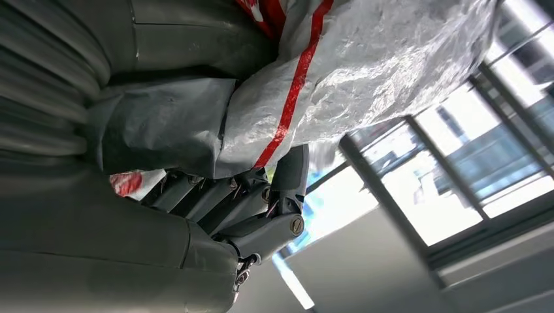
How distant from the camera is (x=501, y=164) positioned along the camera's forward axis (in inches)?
83.49

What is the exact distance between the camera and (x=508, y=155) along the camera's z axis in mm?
2095

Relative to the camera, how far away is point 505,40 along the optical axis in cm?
200.5

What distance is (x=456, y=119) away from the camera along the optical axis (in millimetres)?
2219

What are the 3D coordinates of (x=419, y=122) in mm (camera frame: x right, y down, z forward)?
(1194, -318, 2341)

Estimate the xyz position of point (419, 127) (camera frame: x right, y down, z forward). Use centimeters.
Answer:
(120.0, -27.4, 234.2)

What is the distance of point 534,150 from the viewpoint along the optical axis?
2.008 m

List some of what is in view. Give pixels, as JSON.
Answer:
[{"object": "package", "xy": [366, 72]}]

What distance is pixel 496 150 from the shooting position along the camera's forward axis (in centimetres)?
212.4

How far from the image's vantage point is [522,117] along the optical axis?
201.7cm

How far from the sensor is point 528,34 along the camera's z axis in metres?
1.944
